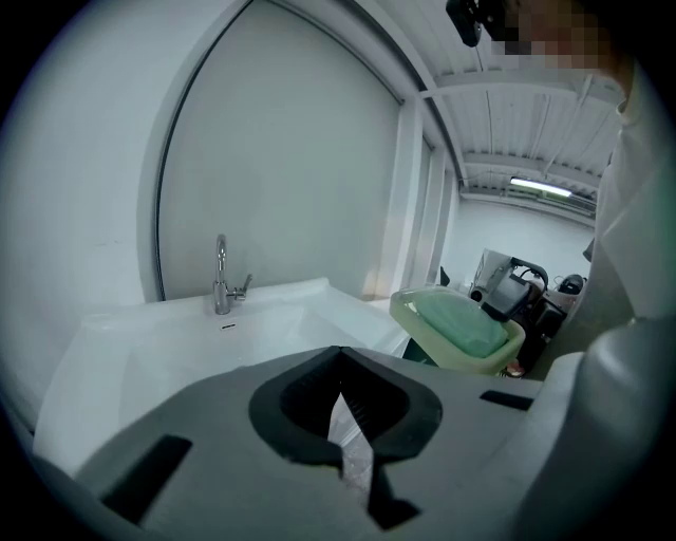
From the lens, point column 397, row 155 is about one hundred twenty-three centimetres away.
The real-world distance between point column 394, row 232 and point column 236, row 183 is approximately one hundred twenty-two centimetres.
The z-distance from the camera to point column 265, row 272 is seventy-three centimetres.
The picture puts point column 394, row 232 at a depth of one hundred thirty-five centimetres.
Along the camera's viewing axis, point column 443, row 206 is two hundred thirty-four centimetres out.
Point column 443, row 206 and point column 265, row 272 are two hundred eighty-nine centimetres apart.
